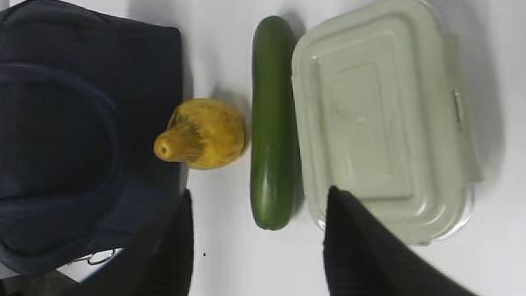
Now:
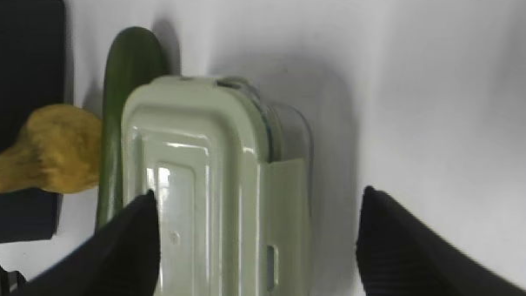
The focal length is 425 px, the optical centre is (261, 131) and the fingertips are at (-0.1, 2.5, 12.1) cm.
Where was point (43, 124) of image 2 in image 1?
[193, 108]
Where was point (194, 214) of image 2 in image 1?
[379, 95]
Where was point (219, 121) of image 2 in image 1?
[399, 16]
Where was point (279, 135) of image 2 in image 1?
[439, 20]
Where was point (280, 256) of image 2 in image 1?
[461, 98]
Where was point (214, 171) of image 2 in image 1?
[398, 52]
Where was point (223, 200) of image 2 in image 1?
[411, 68]
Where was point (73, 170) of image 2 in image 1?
[222, 141]
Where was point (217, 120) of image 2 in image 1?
[398, 16]
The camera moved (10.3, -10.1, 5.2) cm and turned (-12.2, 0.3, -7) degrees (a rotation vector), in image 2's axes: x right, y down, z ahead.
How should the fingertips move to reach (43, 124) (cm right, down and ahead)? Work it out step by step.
In image 1: (193, 108)
Lens distortion: small
With the camera's turn undone = (193, 108) rotated by (12.2, -0.3, 7) degrees = (197, 6)
Parallax in x = 197 - 43 = 154 px
Pixels from centre = 197 - 261 = -64 px
Depth = (focal length * move right - pixels from centre * move ahead) / parallax = (425 * 10.3 - (-64) * 5.2) / 154 = (4377.5 - (-332.8)) / 154 = 4710.3 / 154 = 30.6 cm
Right of the camera = (x - centre x) * depth / focal length = (43 - 261) * 30.6 / 425 = -15.7 cm
Down from the camera = (y - centre y) * depth / focal length = (124 - 131) * 30.6 / 425 = -0.5 cm
Offset = (right, down, depth) - fingertips = (-15.7, -0.5, 30.6) - (-0.1, 2.5, 12.1) = (-15.6, -3.0, 18.5) cm
Between the fingers? no
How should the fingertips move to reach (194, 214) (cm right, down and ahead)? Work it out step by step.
In image 1: (379, 95)
Lens distortion: small
With the camera's turn undone = (379, 95) rotated by (12.2, -0.3, 7) degrees = (390, 17)
Parallax in y = 17 - 214 = -197 px
Pixels from centre = 17 - 131 = -114 px
Depth = (focal length * move down - pixels from centre * move ahead) / parallax = (425 * (-10.1) - (-114) * 5.2) / (-197) = (-4292.5 - (-592.8)) / (-197) = -3699.7 / (-197) = 18.8 cm
Right of the camera = (x - centre x) * depth / focal length = (194 - 261) * 18.8 / 425 = -3.0 cm
Down from the camera = (y - centre y) * depth / focal length = (214 - 131) * 18.8 / 425 = 3.7 cm
Offset = (right, down, depth) - fingertips = (-3.0, 3.7, 18.8) - (-0.1, 2.5, 12.1) = (-2.9, 1.2, 6.7) cm
Between the fingers? no
